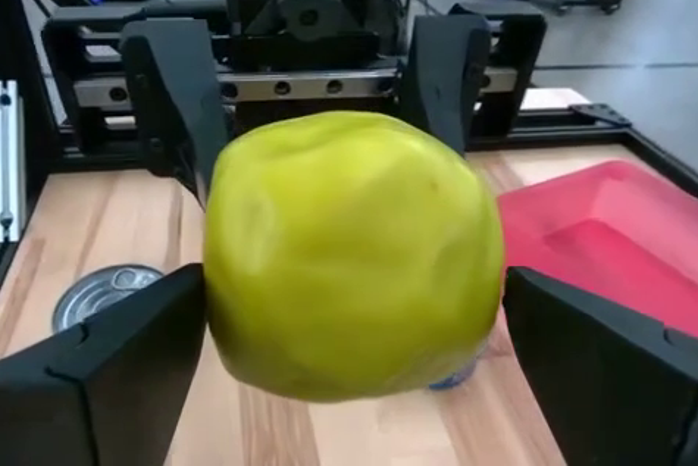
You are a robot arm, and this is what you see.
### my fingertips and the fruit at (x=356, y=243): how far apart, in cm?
2.5

